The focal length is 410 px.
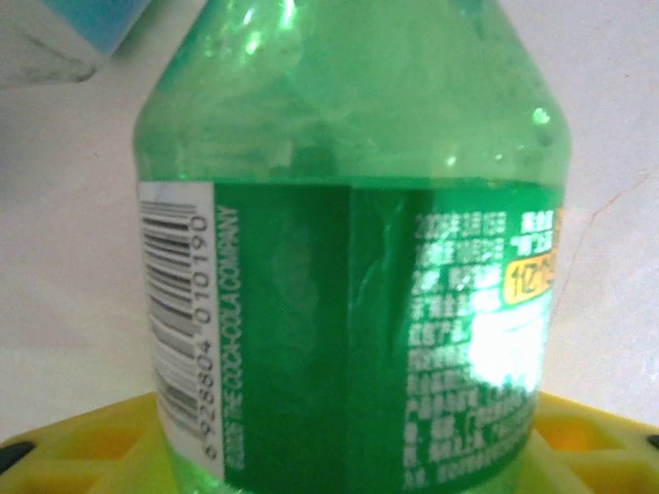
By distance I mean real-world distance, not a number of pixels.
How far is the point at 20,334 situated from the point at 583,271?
14.2 centimetres

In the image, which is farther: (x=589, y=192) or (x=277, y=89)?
(x=589, y=192)

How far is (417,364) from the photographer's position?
0.05m

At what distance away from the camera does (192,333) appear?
54mm

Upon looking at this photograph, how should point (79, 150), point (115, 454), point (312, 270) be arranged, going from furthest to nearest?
point (79, 150) → point (115, 454) → point (312, 270)

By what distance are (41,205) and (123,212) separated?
0.061 ft

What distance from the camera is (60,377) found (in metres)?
0.10

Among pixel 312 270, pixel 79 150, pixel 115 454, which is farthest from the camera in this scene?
pixel 79 150

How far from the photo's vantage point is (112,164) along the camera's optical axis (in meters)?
0.09

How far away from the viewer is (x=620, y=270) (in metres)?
0.10

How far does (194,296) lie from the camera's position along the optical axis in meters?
0.05

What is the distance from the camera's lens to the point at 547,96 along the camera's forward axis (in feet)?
0.31

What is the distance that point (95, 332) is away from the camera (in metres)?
0.10

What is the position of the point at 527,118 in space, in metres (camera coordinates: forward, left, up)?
(0.092, -0.045, 0.029)

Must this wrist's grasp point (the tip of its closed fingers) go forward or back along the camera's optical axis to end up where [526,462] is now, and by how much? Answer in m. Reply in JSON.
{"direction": "back", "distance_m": 0.034}

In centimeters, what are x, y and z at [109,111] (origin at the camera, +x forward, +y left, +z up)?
(9.0, 5.0, 3.0)

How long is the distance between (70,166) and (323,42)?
0.06 metres

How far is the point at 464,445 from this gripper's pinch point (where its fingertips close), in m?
0.04

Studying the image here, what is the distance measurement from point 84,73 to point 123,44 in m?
0.01

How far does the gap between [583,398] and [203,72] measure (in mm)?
127

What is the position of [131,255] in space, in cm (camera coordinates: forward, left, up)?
(9.6, 4.7, -0.2)

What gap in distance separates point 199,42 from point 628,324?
12.8 centimetres

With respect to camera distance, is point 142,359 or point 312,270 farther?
point 142,359

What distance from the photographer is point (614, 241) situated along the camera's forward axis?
10.3 cm

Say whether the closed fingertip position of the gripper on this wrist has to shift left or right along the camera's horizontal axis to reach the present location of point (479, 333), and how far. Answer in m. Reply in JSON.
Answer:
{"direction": "right", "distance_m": 0.018}

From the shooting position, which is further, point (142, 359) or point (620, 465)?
point (142, 359)

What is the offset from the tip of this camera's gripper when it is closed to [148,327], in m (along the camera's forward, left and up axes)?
(0.006, 0.046, 0.015)
